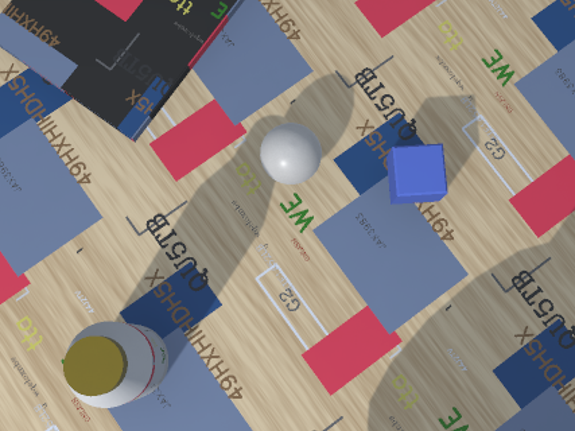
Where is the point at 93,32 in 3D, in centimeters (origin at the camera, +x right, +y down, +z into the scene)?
(-13.0, -12.2, 54.9)

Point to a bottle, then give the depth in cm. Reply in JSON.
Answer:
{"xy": [115, 364], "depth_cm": 41.6}

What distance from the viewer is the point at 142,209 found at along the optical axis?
0.541 m

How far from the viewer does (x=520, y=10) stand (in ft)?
1.855

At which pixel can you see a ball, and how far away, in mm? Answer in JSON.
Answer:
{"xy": [290, 154], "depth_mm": 507}

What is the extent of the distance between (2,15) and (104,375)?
27.2cm

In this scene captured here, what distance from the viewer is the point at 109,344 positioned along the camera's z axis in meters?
0.418

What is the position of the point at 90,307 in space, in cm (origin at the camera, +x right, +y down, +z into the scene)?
(-12.7, 5.9, 53.1)

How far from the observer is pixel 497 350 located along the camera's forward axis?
1.735 feet

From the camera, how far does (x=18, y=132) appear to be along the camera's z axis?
54.8cm

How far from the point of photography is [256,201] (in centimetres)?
54.3

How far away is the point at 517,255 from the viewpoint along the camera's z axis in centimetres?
53.9

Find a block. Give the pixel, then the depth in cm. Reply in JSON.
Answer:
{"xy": [416, 174], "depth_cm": 51.3}

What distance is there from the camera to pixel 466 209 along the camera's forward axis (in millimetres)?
543
